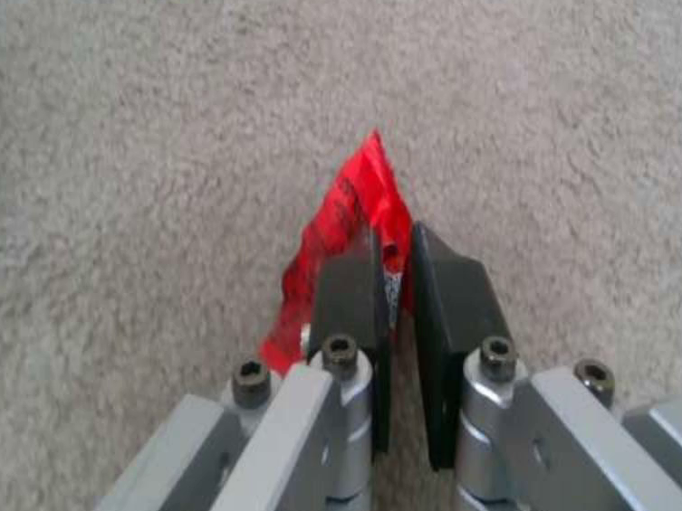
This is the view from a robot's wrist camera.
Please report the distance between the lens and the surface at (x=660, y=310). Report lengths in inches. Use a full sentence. From the viewpoint of this photo, the surface at (x=660, y=310) is 5.4 inches away.
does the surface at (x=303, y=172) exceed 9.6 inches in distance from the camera No.
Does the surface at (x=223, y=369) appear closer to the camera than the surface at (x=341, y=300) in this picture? No.
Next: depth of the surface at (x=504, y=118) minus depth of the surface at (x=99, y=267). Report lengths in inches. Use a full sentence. Compared with the surface at (x=99, y=267), the surface at (x=504, y=118) is farther from the lens by 1.1 inches.
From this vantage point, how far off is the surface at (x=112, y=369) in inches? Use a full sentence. The surface at (x=112, y=369) lies at roughly 4.8 inches from the camera.
